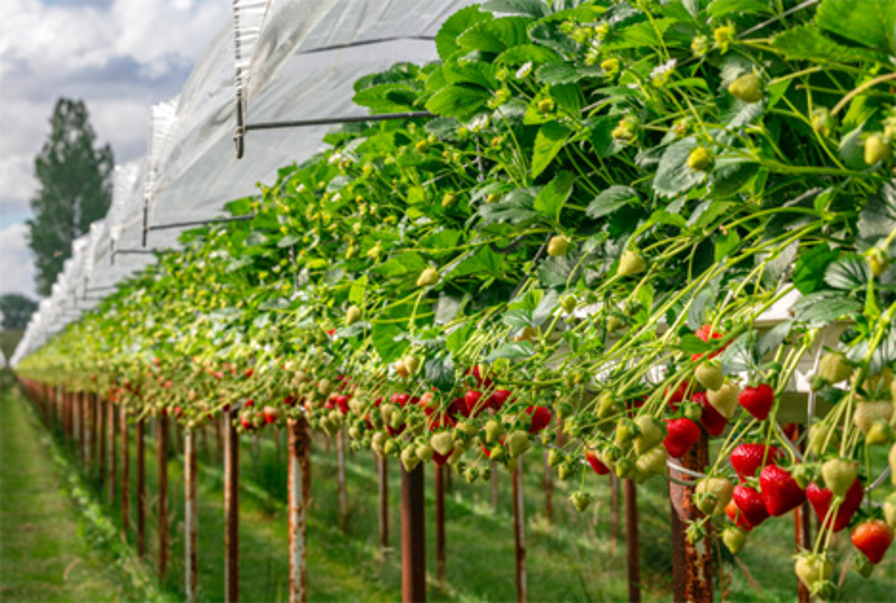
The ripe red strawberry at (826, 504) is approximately 4.0 cm in width.
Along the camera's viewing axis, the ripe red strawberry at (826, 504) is 97.8 cm out.
